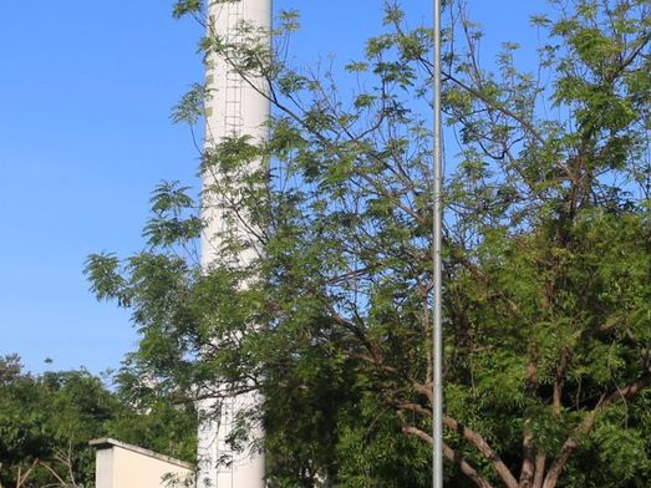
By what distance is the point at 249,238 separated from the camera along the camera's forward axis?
21.3 meters

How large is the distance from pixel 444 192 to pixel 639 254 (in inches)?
112

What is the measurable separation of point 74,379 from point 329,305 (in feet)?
74.8

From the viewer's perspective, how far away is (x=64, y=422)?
45.3 metres

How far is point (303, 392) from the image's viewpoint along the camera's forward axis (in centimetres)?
2140

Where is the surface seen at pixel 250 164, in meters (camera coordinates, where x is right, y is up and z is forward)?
(-1.15, 1.21, 21.06)

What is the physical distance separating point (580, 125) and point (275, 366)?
561 centimetres

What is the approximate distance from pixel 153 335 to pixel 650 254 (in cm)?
731

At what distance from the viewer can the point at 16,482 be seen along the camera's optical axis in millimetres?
60182

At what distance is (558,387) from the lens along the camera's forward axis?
19.9m

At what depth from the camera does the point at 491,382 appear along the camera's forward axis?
18.7 metres

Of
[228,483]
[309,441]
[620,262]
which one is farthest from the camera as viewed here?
[228,483]

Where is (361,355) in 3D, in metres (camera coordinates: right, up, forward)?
(0.54, -1.68, 20.60)

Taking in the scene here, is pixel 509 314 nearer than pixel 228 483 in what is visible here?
Yes

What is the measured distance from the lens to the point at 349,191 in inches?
790

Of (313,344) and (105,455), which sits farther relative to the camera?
(105,455)

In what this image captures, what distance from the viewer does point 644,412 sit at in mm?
21172

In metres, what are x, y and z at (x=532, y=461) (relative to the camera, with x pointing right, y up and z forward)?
(3.15, -3.32, 20.97)

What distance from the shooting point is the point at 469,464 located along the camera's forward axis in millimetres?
22903

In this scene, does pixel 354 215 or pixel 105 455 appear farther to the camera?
pixel 105 455

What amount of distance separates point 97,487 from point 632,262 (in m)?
30.6

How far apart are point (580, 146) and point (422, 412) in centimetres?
476

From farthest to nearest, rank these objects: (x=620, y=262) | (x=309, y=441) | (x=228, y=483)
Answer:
(x=228, y=483)
(x=309, y=441)
(x=620, y=262)
